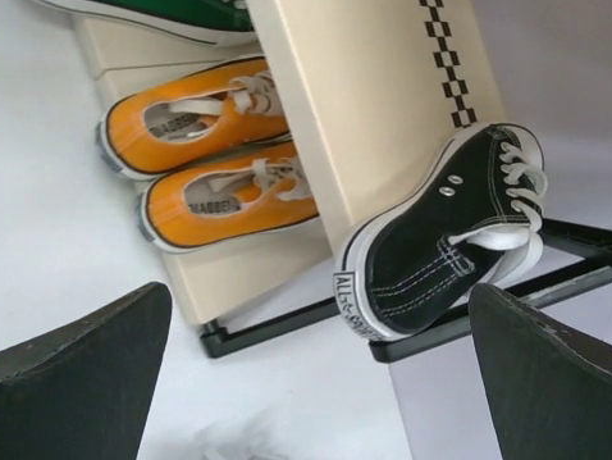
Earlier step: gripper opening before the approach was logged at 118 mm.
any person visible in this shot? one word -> No
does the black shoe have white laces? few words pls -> Yes, white laces
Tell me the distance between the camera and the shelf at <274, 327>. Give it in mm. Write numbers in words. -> four hundred forty-six millimetres
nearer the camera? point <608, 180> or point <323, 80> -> point <323, 80>
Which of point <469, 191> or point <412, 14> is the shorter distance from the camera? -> point <469, 191>
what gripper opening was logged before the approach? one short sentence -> The gripper opening was logged at 118 mm.
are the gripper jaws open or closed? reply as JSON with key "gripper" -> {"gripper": "open"}
